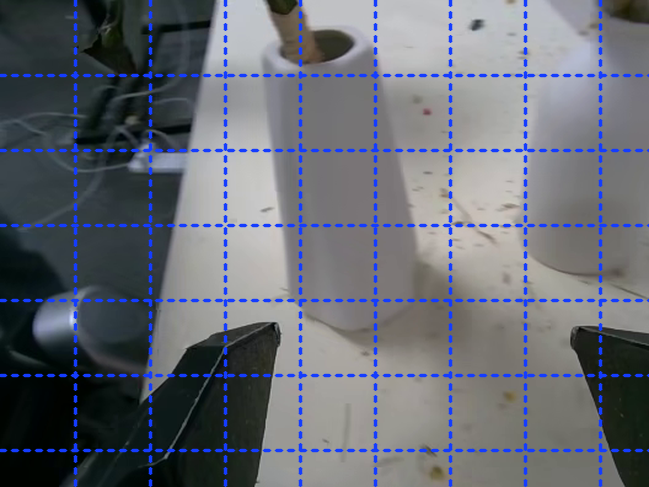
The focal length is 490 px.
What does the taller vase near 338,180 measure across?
About 5.4 cm.
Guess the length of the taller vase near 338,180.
About 13.4 cm.
